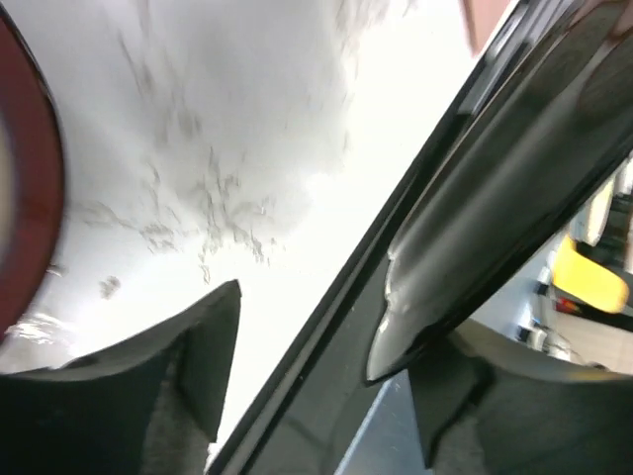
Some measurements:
Of the point at (192,171) and the point at (41,253), the more remote from the camera is the point at (192,171).
The point at (170,159) is at a depth of 202 mm.
Of the point at (433,389) and the point at (255,271), the one nearer the lens is the point at (433,389).
